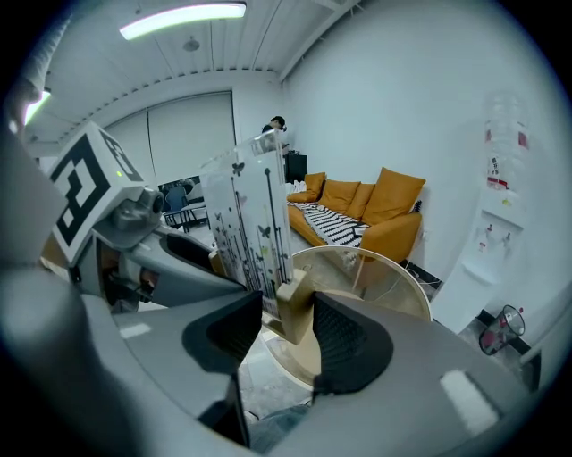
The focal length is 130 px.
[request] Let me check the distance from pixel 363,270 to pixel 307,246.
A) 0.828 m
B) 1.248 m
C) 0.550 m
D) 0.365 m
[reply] A) 0.828 m
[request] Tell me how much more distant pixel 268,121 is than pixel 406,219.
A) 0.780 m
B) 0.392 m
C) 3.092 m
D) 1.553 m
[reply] D) 1.553 m
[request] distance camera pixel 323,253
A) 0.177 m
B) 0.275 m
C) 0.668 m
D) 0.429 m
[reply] C) 0.668 m
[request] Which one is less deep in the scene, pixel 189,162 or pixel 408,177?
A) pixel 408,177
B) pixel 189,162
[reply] A) pixel 408,177
